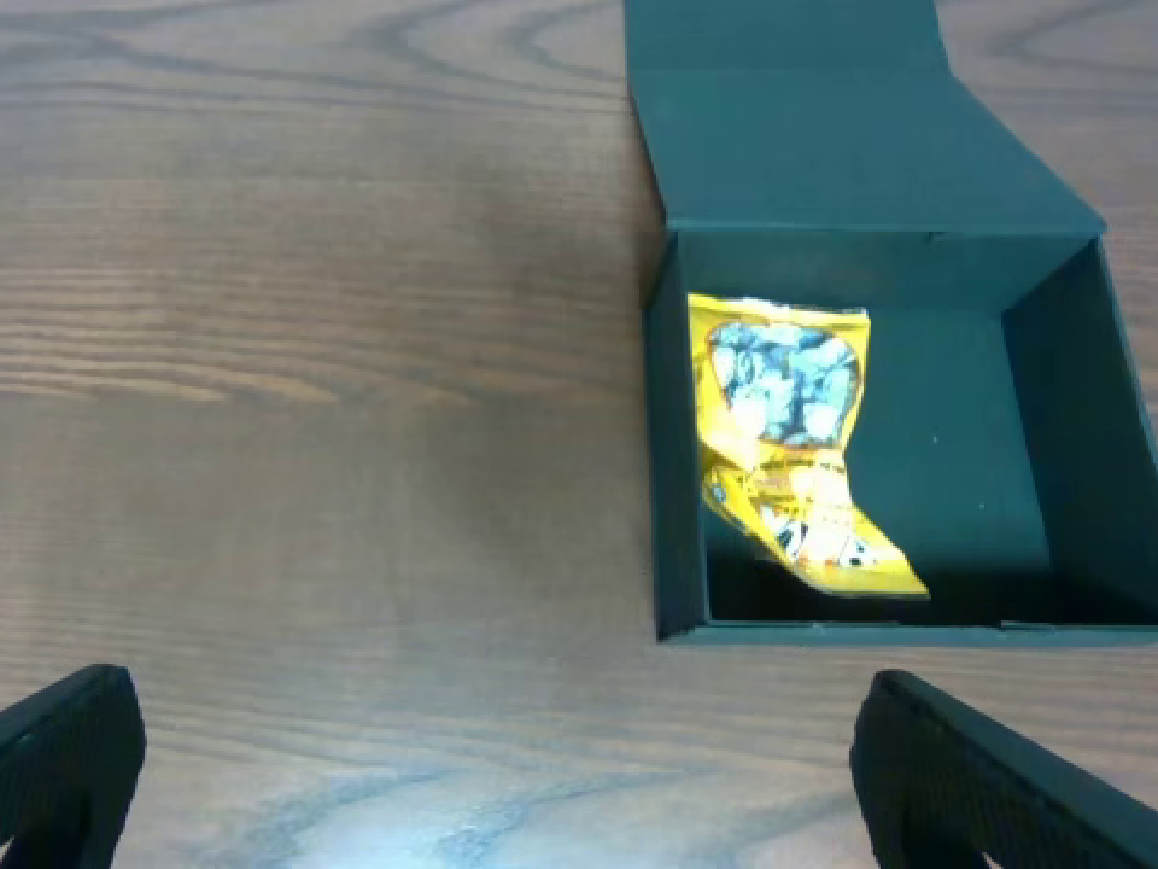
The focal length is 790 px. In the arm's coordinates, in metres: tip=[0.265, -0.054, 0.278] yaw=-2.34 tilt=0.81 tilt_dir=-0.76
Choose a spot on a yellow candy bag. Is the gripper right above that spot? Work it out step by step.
Yellow candy bag: at (778, 353)
Spot straight below the gripper: (489, 719)
Offset right in the picture: about 0.139 m
Offset up in the picture: about 0.170 m
Picture right, in the arm's axes = (cos(yaw), sin(yaw)) = (cos(-2.34), sin(-2.34)) = (-0.696, -0.718)
Picture up, in the arm's axes = (-sin(yaw), cos(yaw)) = (0.718, -0.696)
Move = offset right * picture right + offset up * picture up = 0.139 * (-0.696, -0.718) + 0.170 * (0.718, -0.696) = (0.025, -0.218) m
Goal = tip + move = (0.265, -0.054) + (0.025, -0.218) = (0.290, -0.272) m
Distance to move = sqrt(0.025^2 + (-0.218)^2) = 0.219 m
Lined up (within 0.02 m)? 0.219 >= 0.02, so no
